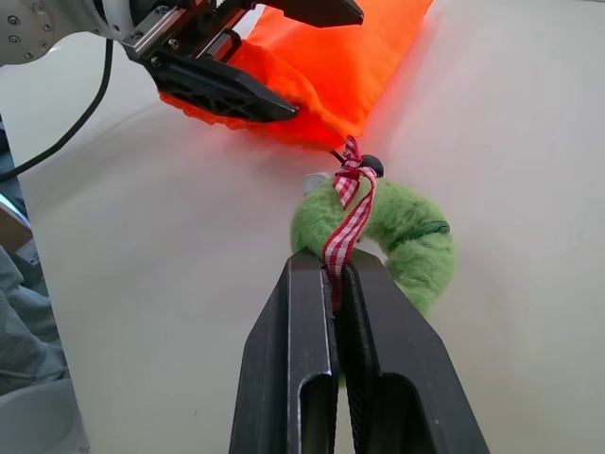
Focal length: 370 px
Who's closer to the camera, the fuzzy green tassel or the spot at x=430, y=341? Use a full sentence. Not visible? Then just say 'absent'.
In the comparison between the fuzzy green tassel and the spot at x=430, y=341, the closer to the camera is the spot at x=430, y=341.
